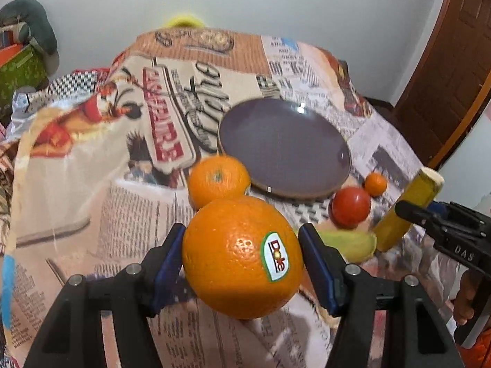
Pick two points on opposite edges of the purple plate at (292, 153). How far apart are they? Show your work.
Physical span ≈ 18.9 cm
Edges: (223, 117), (345, 180)
Span in the image = √((345 − 223)² + (180 − 117)²) = 137 px
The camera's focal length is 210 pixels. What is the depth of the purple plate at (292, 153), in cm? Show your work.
Distance = focal length × physical span / span in the image = 210 × 18.9 / 137 = 29.0 cm
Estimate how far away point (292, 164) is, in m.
0.283
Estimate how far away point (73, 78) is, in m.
0.535
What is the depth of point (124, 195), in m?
0.203
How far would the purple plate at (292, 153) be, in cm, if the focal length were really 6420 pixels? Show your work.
Distance = focal length × physical span / span in the image = 6420 × 18.9 / 137 = 885.7 cm
